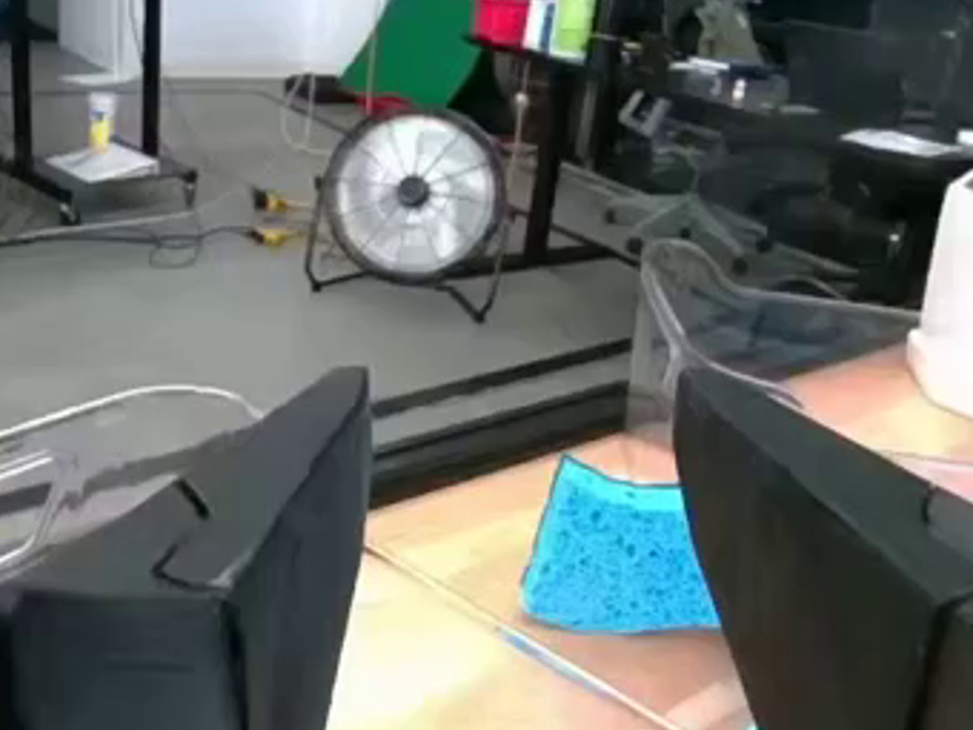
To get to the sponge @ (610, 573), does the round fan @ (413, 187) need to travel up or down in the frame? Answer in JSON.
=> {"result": "down"}
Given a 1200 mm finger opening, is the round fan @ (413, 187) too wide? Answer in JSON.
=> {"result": false}
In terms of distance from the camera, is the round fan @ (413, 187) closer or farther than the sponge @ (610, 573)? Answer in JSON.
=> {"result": "farther"}
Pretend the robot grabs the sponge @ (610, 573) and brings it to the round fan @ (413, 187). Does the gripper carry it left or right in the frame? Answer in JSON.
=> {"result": "left"}
